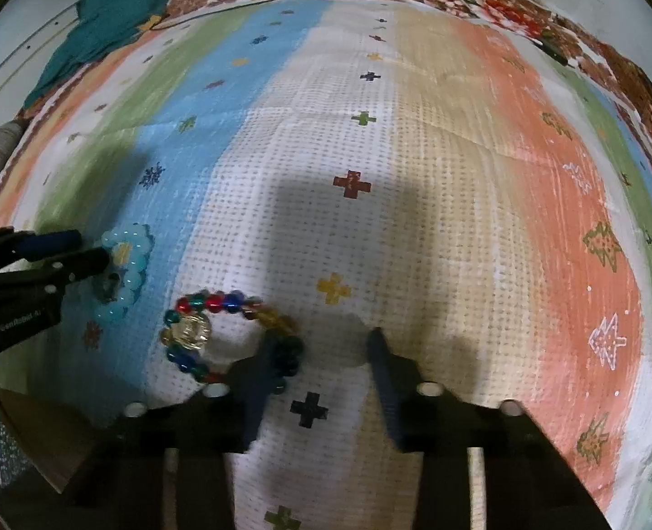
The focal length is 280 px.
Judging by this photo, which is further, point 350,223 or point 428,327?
point 350,223

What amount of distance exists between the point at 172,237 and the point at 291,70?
179mm

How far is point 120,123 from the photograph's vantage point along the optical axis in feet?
0.665

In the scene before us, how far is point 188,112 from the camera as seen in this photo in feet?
0.634

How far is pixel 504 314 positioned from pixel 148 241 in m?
0.202

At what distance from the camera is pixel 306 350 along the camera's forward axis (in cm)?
11.7

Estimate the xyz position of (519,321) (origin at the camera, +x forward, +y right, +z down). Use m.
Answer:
(0.115, 0.098, 0.028)

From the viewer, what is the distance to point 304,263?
0.132 metres

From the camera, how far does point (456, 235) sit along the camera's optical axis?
134 mm

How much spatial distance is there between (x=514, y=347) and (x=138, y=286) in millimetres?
203

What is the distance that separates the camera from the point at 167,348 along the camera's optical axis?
0.393ft

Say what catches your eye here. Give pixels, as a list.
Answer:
- pale-blue bracelet (129, 270)

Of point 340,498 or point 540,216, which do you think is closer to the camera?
point 340,498

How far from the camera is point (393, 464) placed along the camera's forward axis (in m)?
0.093

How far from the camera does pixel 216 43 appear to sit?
0.258m

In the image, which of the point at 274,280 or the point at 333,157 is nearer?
the point at 274,280

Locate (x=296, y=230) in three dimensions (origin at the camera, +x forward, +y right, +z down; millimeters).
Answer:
(139, -15, -17)

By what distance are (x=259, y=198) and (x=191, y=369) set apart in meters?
0.096
